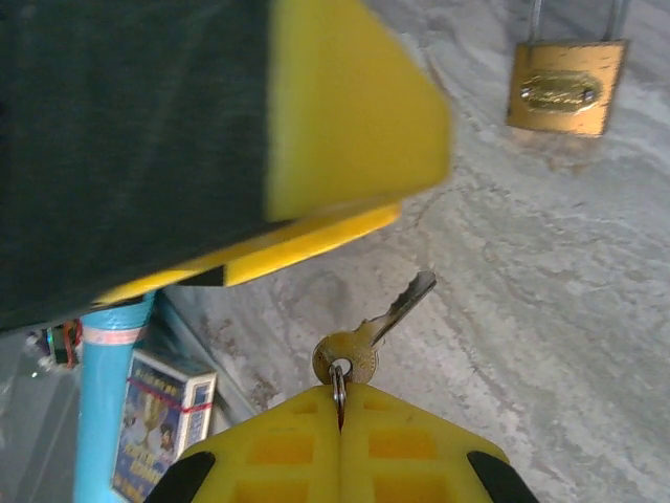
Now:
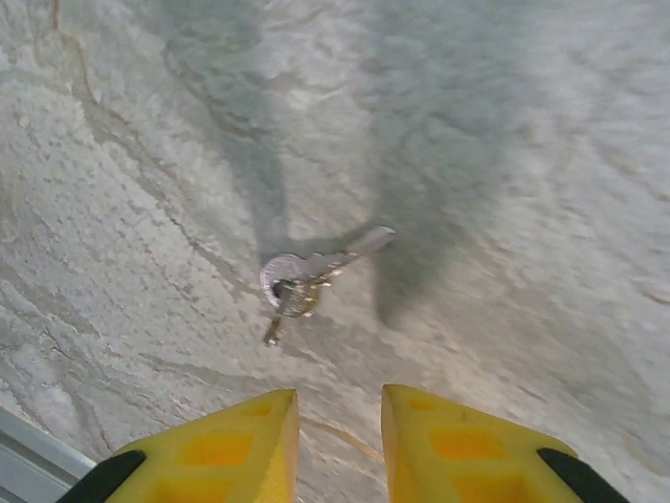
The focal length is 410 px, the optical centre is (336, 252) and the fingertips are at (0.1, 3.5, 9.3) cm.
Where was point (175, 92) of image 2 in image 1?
[484, 270]
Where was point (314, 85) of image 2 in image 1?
[588, 281]
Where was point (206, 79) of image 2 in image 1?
[509, 266]
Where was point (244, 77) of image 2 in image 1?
[536, 269]
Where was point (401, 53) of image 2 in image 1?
[659, 270]
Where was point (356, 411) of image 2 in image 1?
out of view
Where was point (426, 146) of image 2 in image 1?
out of view
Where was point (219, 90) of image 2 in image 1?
[516, 274]
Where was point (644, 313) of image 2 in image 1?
out of view
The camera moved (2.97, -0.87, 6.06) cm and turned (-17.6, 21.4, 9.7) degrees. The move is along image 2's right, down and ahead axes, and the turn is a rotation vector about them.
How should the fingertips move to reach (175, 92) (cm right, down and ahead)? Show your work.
Same point in image 1: (484, 270)
Lens distortion: small
With the camera's turn undone = (484, 270) rotated by (17.6, -21.4, -9.7) degrees = (317, 131)
Shift in x = 317 - 175 = 142 px
Pixels from centre = 317 - 336 = -19 px
Depth = (focal length * move right - pixels from centre * move ahead) / shift = (410 * 2.97 - (-19) * 6.06) / 142 = (1217.7 - (-115.14)) / 142 = 1332.84 / 142 = 9.4 cm
Right of the camera = (x - centre x) * depth / focal length = (175 - 336) * 9.4 / 410 = -3.7 cm
Down from the camera = (y - centre y) * depth / focal length = (92 - 252) * 9.4 / 410 = -3.7 cm
Offset = (right, down, depth) - fingertips = (-3.7, -3.7, 9.4) - (0.1, 3.5, 9.3) = (-3.8, -7.2, 0.1) cm
Would the fingertips close on that exact spot? no
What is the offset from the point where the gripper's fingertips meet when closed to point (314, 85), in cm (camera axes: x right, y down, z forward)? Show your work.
Same point in image 1: (588, 281)
Lens distortion: small
With the camera's turn undone = (588, 281) rotated by (17.6, -21.4, -9.7) degrees = (406, 130)
Shift in x = 406 - 314 = 92 px
Pixels from centre = 406 - 336 = 70 px
Depth = (focal length * move right - pixels from centre * move ahead) / shift = (410 * 2.97 - 70 * 6.06) / 92 = (1217.7 - 424.2) / 92 = 793.5 / 92 = 8.6 cm
Right of the camera = (x - centre x) * depth / focal length = (314 - 336) * 8.6 / 410 = -0.5 cm
Down from the camera = (y - centre y) * depth / focal length = (85 - 252) * 8.6 / 410 = -3.5 cm
Offset = (right, down, depth) - fingertips = (-0.5, -3.5, 8.6) - (0.1, 3.5, 9.3) = (-0.6, -7.0, -0.7) cm
Would the fingertips close on that exact spot? no
